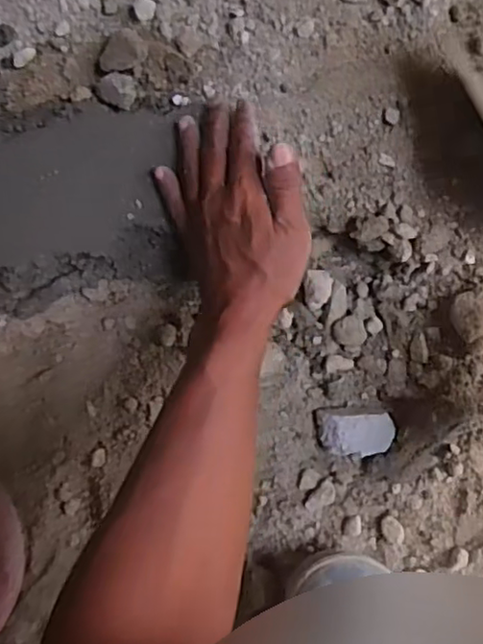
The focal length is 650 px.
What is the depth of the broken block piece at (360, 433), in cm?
48.9
